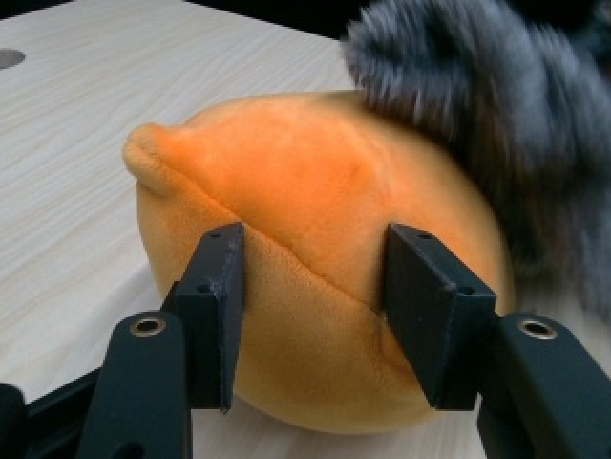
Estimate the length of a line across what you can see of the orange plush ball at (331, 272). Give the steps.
Actual span ≈ 8.8 cm
Edges: (284, 95), (374, 433)
Apparent span = √((374 − 284)² + (433 − 95)²) = 350 px
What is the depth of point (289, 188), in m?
0.10
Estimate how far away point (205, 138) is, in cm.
10.0
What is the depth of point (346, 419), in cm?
9.8
